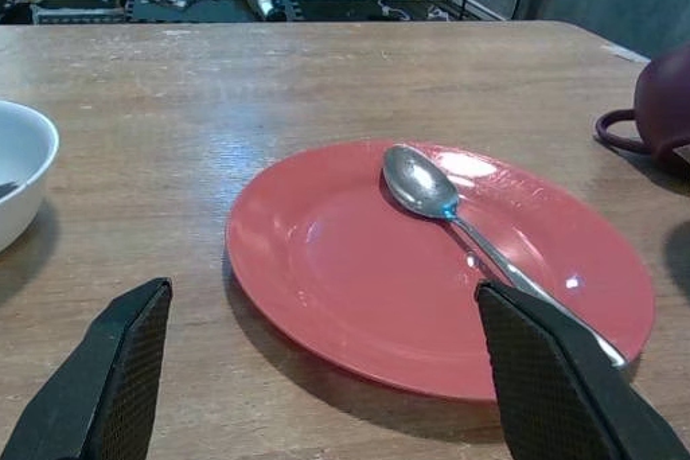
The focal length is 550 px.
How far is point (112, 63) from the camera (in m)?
0.519
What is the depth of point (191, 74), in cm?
50.3
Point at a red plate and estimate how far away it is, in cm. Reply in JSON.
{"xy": [439, 262], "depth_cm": 26.8}
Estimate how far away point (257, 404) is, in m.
0.202
